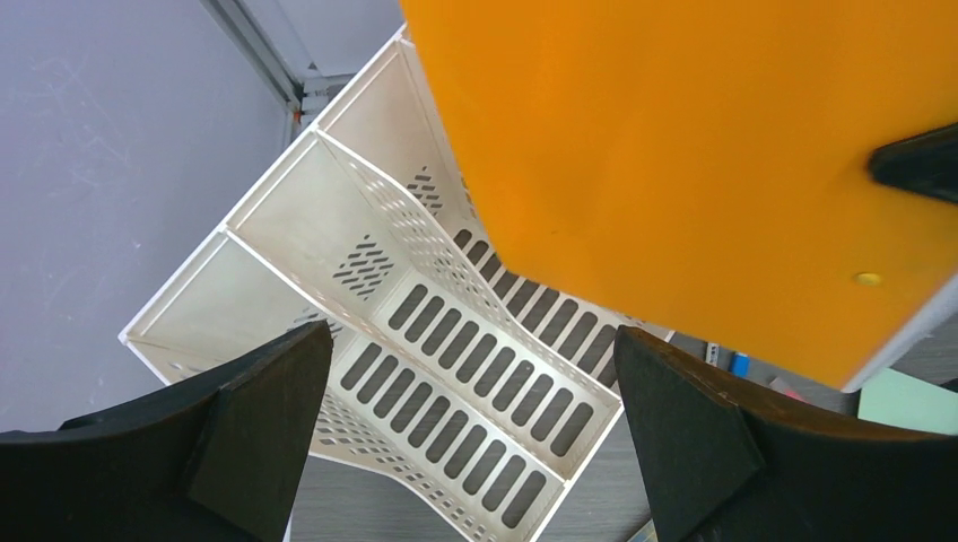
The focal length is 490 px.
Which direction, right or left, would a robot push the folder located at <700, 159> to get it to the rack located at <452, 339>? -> left
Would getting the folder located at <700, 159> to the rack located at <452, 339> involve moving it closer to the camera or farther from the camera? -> farther
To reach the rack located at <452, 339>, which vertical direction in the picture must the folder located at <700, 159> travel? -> down
